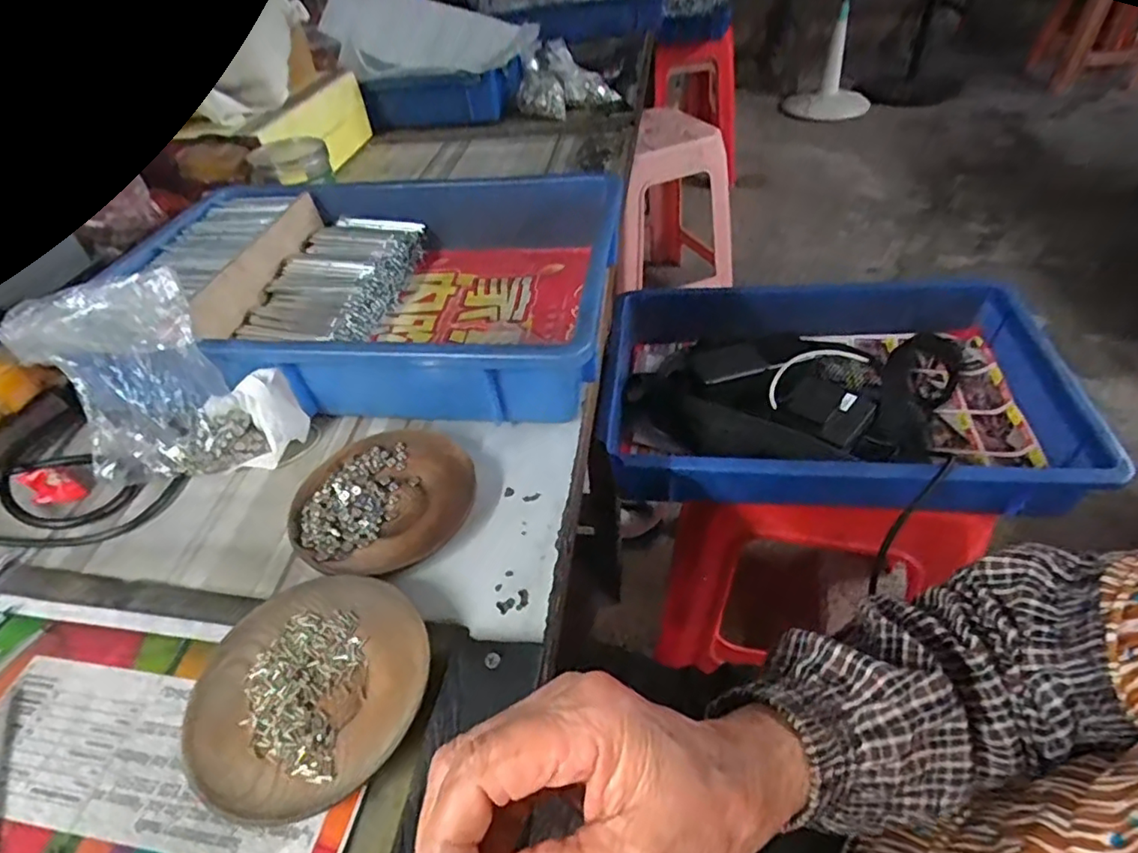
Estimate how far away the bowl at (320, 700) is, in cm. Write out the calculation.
Edges: (305, 582), (305, 819)
True size ≈ 11.9 cm
Size in the image = 819 − 582 = 237 px
Focal length ≈ 590 px
Depth = focal length × true size ÷ size in the image = 590 × 11.9 ÷ 237 = 29.6 cm
